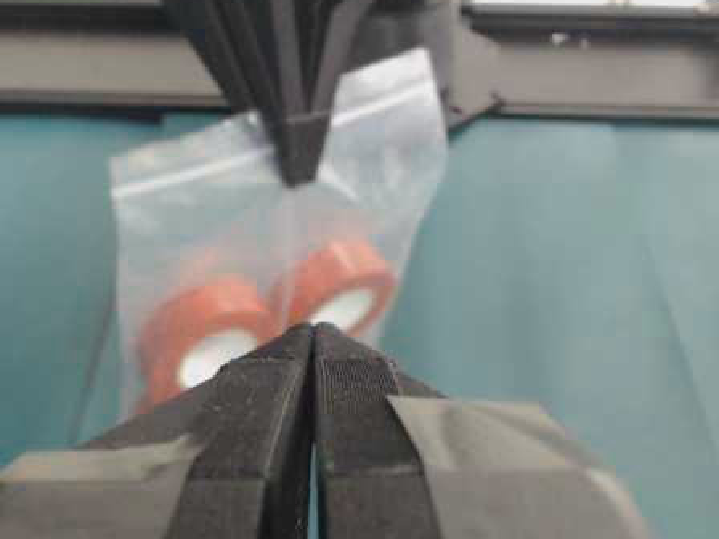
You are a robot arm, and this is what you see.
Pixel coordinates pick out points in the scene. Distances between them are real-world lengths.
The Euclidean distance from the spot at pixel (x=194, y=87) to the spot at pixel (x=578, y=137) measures 11.9 inches.
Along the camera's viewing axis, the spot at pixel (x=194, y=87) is 32.2 inches out.
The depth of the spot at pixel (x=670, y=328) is 23.3 inches.
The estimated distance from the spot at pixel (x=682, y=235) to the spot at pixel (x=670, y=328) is 3.8 inches.
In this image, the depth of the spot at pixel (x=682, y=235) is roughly 26.2 inches.
